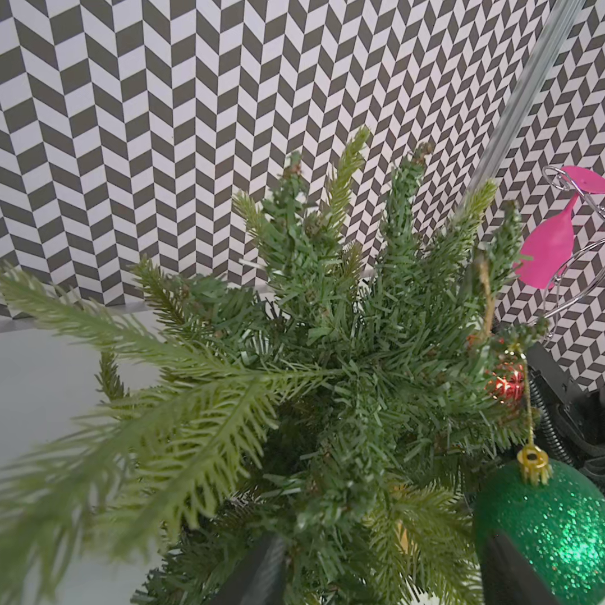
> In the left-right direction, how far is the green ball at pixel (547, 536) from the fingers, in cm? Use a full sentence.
The left/right gap between the gripper fingers and the green ball at pixel (547, 536) measures 7.3 centimetres right.
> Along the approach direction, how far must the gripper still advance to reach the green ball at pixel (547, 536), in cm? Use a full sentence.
To be level with the green ball at pixel (547, 536), the gripper must still advance 3.3 centimetres.
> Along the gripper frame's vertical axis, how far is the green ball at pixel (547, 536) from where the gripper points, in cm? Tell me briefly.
It's 4.6 centimetres down.
